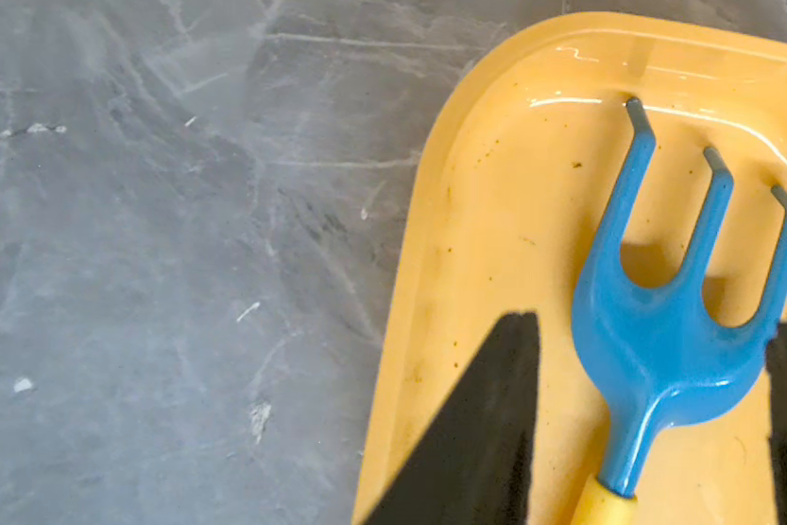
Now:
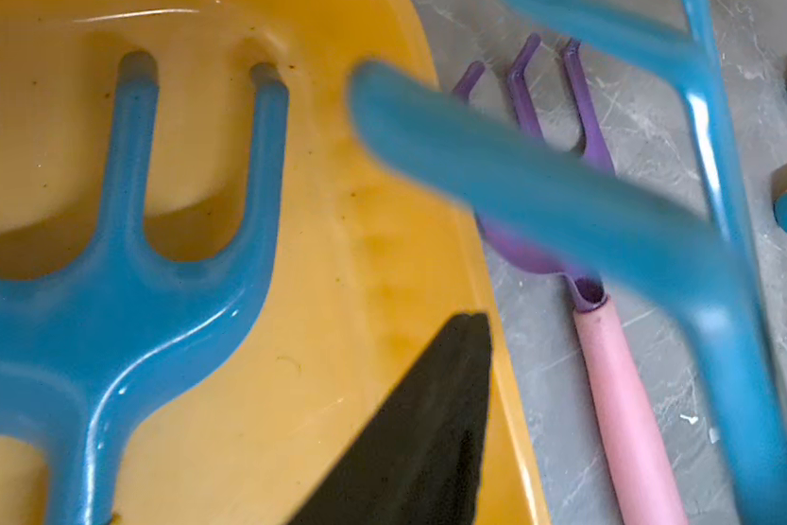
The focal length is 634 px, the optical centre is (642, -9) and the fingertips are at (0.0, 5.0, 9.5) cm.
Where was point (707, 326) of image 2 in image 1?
out of view
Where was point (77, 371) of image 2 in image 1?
[651, 367]
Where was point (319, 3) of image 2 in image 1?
out of view
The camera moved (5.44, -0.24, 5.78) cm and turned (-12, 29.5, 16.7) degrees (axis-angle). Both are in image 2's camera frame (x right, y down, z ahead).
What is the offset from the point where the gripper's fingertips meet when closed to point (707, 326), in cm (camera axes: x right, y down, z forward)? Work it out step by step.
Match in image 1: out of view, so can't triangulate
Estimated depth ≈ 6.5 cm
Right of the camera ≈ 0.7 cm
Down from the camera ≈ 3.2 cm
Offset = (right, down, depth) − fingertips = (0.7, 3.2, 6.5) − (0.0, 5.0, 9.5) = (0.7, -1.8, -3.0) cm
Between the fingers? no
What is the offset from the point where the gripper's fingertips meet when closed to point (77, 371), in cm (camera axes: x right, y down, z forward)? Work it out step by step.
Match in image 1: (651, 367)
Lens distortion: small
With the camera's turn undone = (651, 367) rotated by (12, -29.5, -16.7) degrees = (412, 258)
Shift in x = 412 − 77 = 335 px
Pixels from centre = 412 − 642 = -230 px
Depth = (focal length × move right − pixels from centre × move ahead) ÷ shift = (634 × 5.44 − (-230) × 5.78) ÷ 335 = (3448.96 − (-1329.4)) ÷ 335 = 4778.36 ÷ 335 = 14.3 cm
Right of the camera ≈ -12.8 cm
Down from the camera ≈ 8.1 cm
Offset = (right, down, depth) − fingertips = (-12.8, 8.1, 14.3) − (0.0, 5.0, 9.5) = (-12.8, 3.1, 4.8) cm
Between the fingers? no
